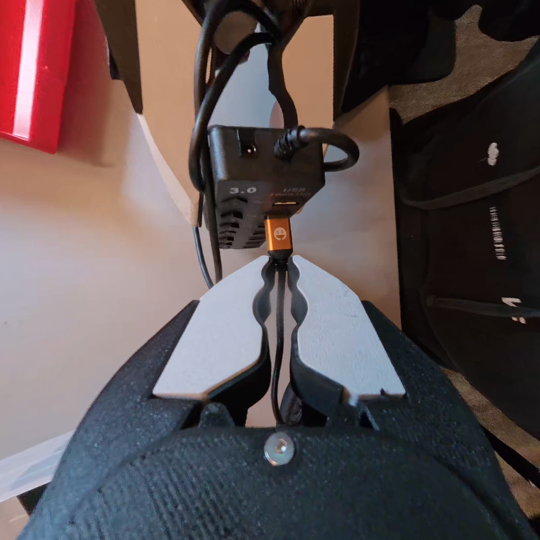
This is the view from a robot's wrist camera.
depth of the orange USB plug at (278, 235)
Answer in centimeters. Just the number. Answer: 13.0
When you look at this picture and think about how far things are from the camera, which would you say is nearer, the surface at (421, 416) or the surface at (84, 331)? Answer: surface at (421, 416)
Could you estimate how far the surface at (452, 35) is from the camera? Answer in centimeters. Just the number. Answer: 32.2
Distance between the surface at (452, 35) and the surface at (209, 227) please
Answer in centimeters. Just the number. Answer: 43.0
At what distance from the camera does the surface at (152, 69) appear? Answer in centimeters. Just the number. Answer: 10.2
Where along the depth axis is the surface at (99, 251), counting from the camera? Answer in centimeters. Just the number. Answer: 28.4
